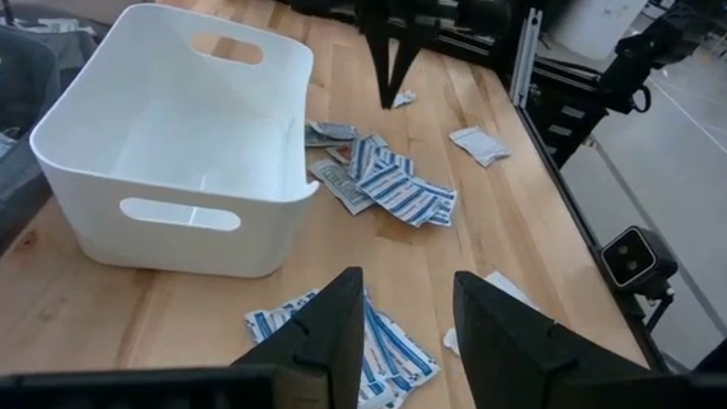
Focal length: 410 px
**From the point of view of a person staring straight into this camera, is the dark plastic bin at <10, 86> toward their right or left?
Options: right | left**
right

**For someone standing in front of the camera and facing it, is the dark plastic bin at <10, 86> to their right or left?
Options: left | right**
right

